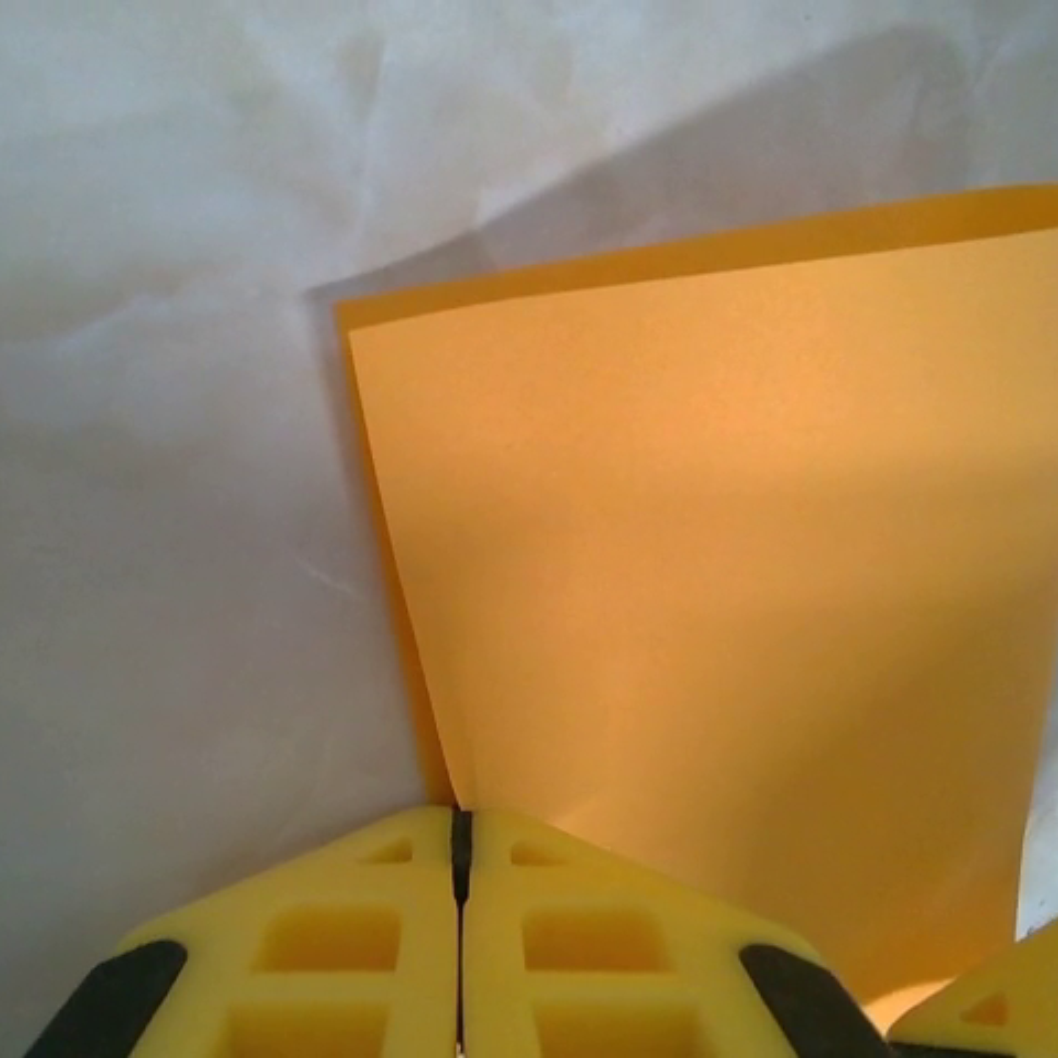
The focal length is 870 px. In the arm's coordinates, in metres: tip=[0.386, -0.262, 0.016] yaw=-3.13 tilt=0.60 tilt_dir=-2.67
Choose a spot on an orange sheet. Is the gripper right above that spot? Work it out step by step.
Orange sheet: at (737, 596)
Spot straight below the gripper: (456, 847)
Error right in the image ~ 0.037 m
Error up in the image ~ 0.025 m
Image right, in the arm's axes = (cos(yaw), sin(yaw)) = (cos(-3.13), sin(-3.13)) = (-1.000, -0.012)
Image up, in the arm's axes = (-sin(yaw), cos(yaw)) = (0.012, -1.000)
Move = error right * image right + error up * image up = 0.037 * (-1.000, -0.012) + 0.025 * (0.012, -1.000) = (-0.037, -0.025) m
New position = tip + move = (0.386, -0.262) + (-0.037, -0.025) = (0.349, -0.287) m
Distance to move = sqrt((-0.037)**2 + (-0.025)**2) = 0.045 m
Lined up (within 0.02 m)? 0.045 >= 0.02, so no
